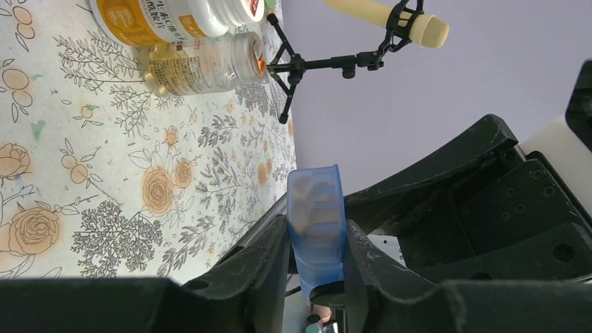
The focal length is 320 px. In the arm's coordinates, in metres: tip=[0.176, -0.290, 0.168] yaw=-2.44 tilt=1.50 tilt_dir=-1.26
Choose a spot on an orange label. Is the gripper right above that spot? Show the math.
Orange label: at (185, 19)
Spot straight below the gripper: (314, 224)
Error right in the image: about 0.008 m (measured in the arm's xy plane; from this camera angle, the point appears left of the landing spot)
Error up in the image: about 0.143 m
Image right, in the arm's axes = (cos(yaw), sin(yaw)) = (cos(-2.44), sin(-2.44)) = (-0.764, -0.645)
Image up, in the arm's axes = (-sin(yaw), cos(yaw)) = (0.645, -0.764)
Move = error right * image right + error up * image up = 0.008 * (-0.764, -0.645) + 0.143 * (0.645, -0.764) = (0.086, -0.114) m
New position = tip + move = (0.176, -0.290) + (0.086, -0.114) = (0.262, -0.404) m
Distance to move = sqrt(0.086^2 + (-0.114)^2) = 0.143 m
Lined up (within 0.02 m)? 0.143 >= 0.02, so no
